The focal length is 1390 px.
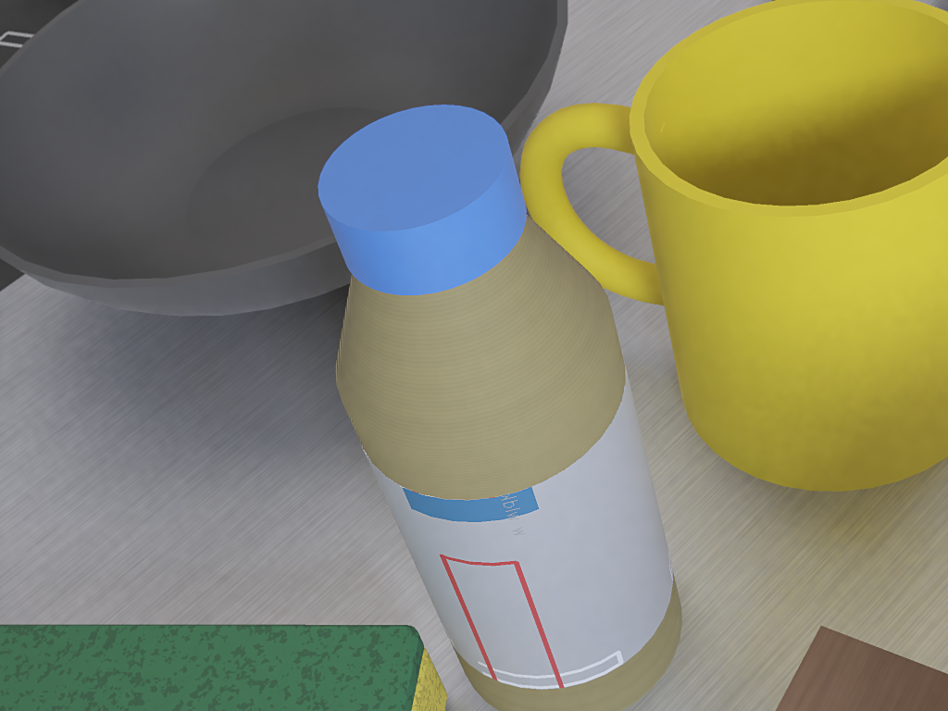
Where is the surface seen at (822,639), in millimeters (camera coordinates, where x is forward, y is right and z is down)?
(262, 66, 53)

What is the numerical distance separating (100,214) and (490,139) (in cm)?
24.5

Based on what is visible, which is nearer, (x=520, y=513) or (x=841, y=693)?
(x=520, y=513)

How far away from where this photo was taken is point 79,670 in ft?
0.946

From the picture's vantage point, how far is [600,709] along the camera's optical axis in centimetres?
27.8

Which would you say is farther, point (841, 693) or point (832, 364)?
point (832, 364)

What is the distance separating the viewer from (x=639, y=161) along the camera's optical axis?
10.87 inches

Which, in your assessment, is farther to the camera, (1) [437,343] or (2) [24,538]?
(2) [24,538]

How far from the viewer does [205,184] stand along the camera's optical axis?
43.9cm

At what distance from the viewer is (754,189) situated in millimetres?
331

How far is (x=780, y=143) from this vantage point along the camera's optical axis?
323 mm

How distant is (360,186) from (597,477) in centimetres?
6.5

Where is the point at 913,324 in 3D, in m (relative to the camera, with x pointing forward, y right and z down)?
(0.272, 0.086, -0.006)

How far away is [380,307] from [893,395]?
12.2cm

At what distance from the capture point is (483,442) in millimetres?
220

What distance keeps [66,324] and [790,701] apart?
25.0 cm

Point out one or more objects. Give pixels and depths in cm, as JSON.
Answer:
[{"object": "bowl", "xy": [230, 134], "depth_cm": 45.5}]

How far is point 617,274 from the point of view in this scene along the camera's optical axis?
336 mm
